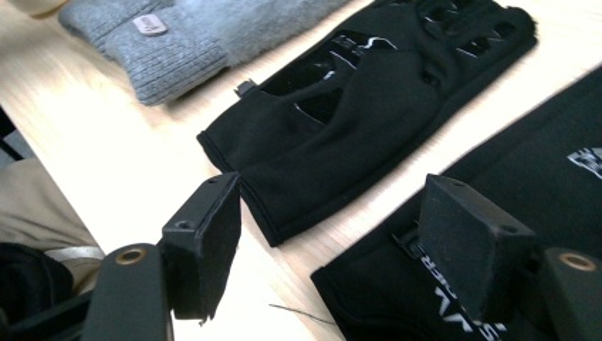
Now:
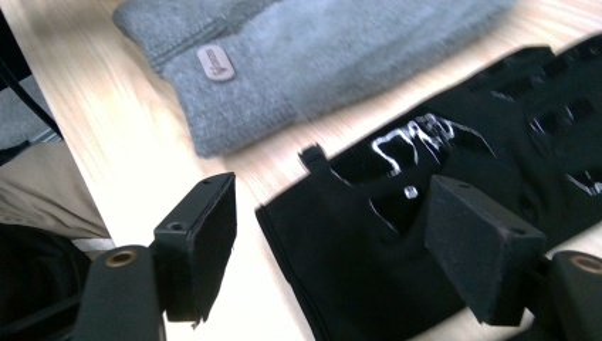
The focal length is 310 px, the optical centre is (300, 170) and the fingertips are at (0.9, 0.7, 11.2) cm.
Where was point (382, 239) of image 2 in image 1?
[309, 129]
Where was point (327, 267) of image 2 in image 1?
[260, 157]
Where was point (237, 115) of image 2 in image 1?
[170, 57]
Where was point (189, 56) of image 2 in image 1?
[126, 24]
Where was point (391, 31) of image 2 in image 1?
out of view
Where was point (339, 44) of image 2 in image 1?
out of view
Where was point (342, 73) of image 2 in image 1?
[260, 10]
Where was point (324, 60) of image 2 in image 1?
[243, 3]
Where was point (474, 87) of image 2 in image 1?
[377, 6]
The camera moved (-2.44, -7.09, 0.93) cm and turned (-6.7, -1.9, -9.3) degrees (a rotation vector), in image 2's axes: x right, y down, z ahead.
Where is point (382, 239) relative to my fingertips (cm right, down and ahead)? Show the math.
In image 1: (309, 129)
Lens distortion: small
Corrected for the turn = (309, 129) rotated by (6.7, 1.9, 9.3) degrees = (329, 94)
Shift in y = 94 − 239 = -145 px
Pixels from centre = 94 − 170 = -76 px
Depth = (focal length × move down − pixels from centre × move ahead) / shift = (310 × (-7.09) − (-76) × 0.93) / (-145) = (-2197.9 − (-70.68)) / (-145) = -2127.22 / (-145) = 14.7 cm
Right of the camera = (x − centre x) × depth / focal length = (382 − 300) × 14.7 / 310 = 3.9 cm
Down from the camera = (y − centre y) × depth / focal length = (239 − 170) × 14.7 / 310 = 3.3 cm
From the fingertips = (right, down, depth) − fingertips = (3.9, 3.3, 14.7) − (0.9, 0.7, 11.2) = (3.0, 2.6, 3.5) cm
Would the fingertips close on that exact spot? no
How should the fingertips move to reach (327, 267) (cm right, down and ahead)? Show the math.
In image 1: (260, 157)
Lens distortion: small
Corrected for the turn = (260, 157) rotated by (6.7, 1.9, 9.3) degrees = (276, 115)
Shift in y = 115 − 267 = -152 px
Pixels from centre = 115 − 170 = -55 px
Depth = (focal length × move down − pixels from centre × move ahead) / shift = (310 × (-7.09) − (-55) × 0.93) / (-152) = (-2197.9 − (-51.15)) / (-152) = -2146.75 / (-152) = 14.1 cm
Right of the camera = (x − centre x) × depth / focal length = (327 − 300) × 14.1 / 310 = 1.2 cm
Down from the camera = (y − centre y) × depth / focal length = (267 − 170) × 14.1 / 310 = 4.4 cm
From the fingertips = (right, down, depth) − fingertips = (1.2, 4.4, 14.1) − (0.9, 0.7, 11.2) = (0.3, 3.7, 2.9) cm
Would the fingertips close on that exact spot? no
